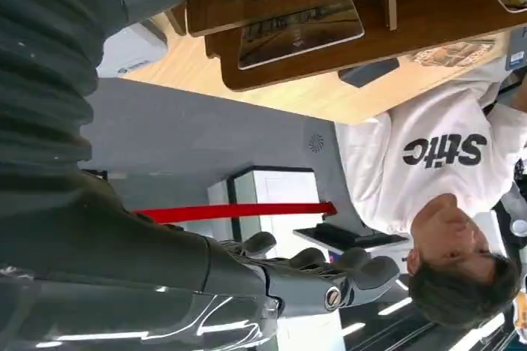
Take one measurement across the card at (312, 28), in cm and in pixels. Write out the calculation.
Actual size ≈ 5.6 cm
Endpoints: (239, 49), (358, 15)
Size in the image = √((358 − 239)² + (49 − 15)²) = 124 px
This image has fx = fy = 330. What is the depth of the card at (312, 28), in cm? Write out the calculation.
Depth = focal length × actual size / size in the image = 330 × 5.6 / 124 = 14.9 cm
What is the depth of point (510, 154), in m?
0.774
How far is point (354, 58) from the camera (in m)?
0.173
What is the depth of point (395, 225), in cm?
79.8
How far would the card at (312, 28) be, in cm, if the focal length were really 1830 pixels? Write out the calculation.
Depth = focal length × actual size / size in the image = 1830 × 5.6 / 124 = 82.6 cm
